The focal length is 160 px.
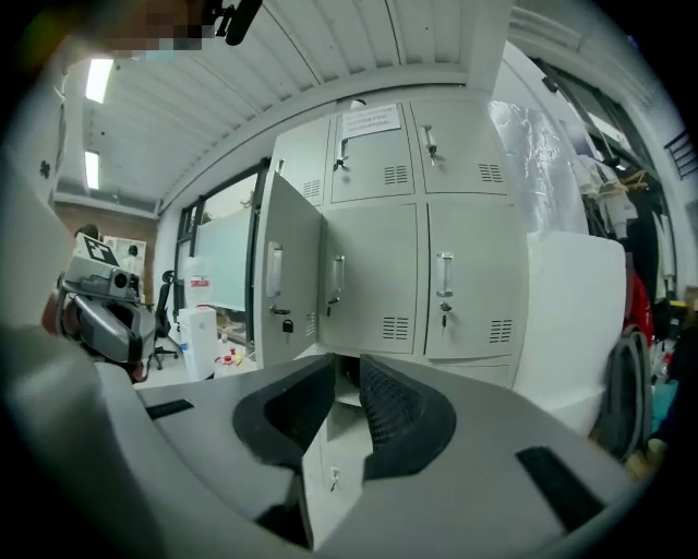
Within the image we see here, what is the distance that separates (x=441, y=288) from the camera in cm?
38.9

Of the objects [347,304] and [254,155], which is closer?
[347,304]

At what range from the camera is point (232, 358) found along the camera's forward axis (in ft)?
3.827

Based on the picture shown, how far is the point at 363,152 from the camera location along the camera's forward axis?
1.584ft

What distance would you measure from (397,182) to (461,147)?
249 mm

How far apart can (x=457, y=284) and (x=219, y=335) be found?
236.1 centimetres

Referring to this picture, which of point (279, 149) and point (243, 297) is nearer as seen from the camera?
point (279, 149)

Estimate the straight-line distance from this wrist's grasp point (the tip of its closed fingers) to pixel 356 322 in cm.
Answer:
36.9

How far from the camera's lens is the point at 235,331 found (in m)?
1.816

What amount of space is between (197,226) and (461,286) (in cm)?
362.3

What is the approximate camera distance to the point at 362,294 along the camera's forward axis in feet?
1.517

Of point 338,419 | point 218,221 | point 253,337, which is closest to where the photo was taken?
point 338,419

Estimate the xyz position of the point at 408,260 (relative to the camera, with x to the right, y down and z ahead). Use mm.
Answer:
(163, -45, 427)

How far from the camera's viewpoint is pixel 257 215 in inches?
63.29

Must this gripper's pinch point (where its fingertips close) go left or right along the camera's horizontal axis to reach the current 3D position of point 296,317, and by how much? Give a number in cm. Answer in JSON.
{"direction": "left", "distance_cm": 12.1}

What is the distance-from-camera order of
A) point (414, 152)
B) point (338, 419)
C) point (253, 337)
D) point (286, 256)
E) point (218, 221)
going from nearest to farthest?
point (286, 256), point (414, 152), point (338, 419), point (253, 337), point (218, 221)

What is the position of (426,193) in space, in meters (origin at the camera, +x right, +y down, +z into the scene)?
(0.226, -0.239, 0.416)

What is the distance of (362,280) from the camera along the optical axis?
1.522ft

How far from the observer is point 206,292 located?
1.316 metres

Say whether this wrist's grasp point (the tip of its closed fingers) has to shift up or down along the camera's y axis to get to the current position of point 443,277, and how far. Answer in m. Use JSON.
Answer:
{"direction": "up", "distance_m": 0.051}

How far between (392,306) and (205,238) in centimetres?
301.4

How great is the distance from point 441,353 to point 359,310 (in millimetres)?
253

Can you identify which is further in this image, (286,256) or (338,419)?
(338,419)

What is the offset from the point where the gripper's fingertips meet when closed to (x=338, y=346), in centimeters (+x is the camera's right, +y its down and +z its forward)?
(-2.2, 16.3, 38.0)

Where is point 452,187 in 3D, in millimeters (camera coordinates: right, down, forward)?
(297, -256, 390)

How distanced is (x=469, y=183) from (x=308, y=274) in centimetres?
53.4

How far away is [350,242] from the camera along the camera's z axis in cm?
48.0
